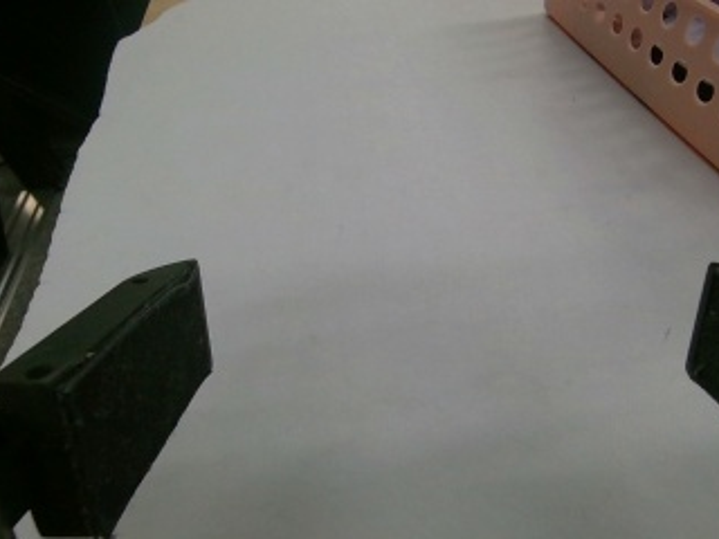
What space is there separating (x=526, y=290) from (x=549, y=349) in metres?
0.021

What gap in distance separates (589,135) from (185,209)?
163mm

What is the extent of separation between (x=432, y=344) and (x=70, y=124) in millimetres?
1357

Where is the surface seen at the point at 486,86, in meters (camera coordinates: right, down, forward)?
(0.060, -0.087, 0.226)

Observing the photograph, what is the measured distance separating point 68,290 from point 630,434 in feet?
0.550

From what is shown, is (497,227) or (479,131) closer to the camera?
(497,227)

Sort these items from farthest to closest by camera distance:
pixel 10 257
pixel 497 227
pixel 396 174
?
1. pixel 10 257
2. pixel 396 174
3. pixel 497 227

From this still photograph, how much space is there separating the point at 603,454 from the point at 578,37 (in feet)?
0.704

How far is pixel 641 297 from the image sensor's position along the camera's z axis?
140mm

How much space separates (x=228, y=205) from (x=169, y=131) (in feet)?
0.202

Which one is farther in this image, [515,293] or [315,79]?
[315,79]

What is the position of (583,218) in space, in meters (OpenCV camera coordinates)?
(0.078, -0.018, 0.164)

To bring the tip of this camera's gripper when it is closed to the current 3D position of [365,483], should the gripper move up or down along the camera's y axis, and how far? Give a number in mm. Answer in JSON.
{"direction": "down", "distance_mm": 48}

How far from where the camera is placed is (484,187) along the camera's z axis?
18.0 cm

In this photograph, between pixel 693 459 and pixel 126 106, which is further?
pixel 126 106

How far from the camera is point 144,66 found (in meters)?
0.261

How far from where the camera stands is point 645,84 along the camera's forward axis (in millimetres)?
201

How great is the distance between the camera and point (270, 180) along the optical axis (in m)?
0.192

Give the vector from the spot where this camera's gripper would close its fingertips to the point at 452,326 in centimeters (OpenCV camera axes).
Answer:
(0.9, 1.5, 3.0)

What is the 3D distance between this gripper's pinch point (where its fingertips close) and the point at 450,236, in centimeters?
5.7

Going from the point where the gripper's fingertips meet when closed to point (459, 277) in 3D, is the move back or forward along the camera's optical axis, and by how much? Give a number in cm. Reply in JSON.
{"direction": "forward", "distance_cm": 4.2}

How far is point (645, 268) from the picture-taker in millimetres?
147

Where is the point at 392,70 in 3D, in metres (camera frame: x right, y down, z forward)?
(0.017, -0.099, 0.243)

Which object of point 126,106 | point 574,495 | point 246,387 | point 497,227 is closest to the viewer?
point 574,495

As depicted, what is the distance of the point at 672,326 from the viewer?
5.23 inches

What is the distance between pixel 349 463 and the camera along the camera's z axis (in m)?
0.118

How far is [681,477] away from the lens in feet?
0.349
